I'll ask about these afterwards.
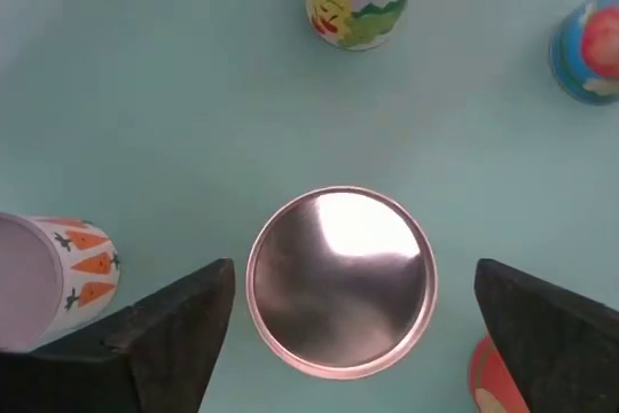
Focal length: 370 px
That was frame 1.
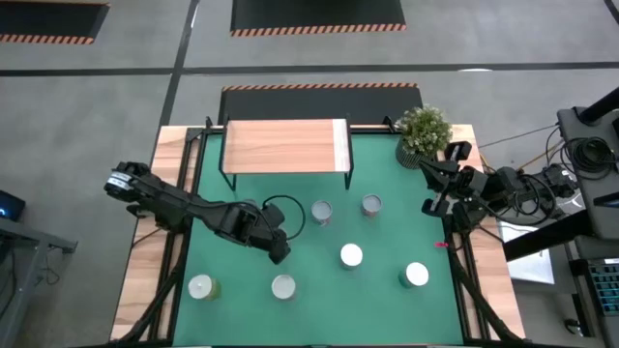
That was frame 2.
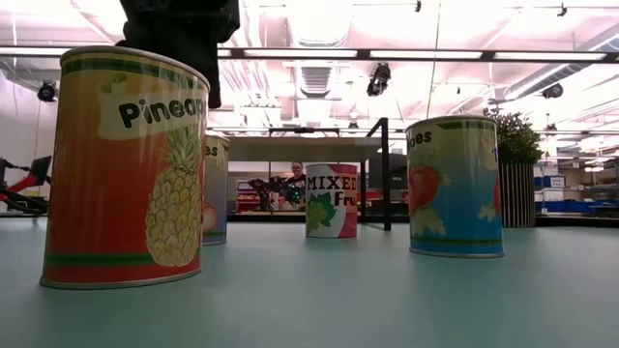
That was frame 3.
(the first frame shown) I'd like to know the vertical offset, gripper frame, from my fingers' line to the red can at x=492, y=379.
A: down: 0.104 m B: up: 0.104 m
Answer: A
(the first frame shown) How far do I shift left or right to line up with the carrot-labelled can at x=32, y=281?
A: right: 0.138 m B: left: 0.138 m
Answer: B
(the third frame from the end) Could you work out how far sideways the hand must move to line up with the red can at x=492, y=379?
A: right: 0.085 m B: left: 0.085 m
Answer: A
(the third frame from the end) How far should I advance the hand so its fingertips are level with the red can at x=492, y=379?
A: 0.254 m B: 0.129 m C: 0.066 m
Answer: C
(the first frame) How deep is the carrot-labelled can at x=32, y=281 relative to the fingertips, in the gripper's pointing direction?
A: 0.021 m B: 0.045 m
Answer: B
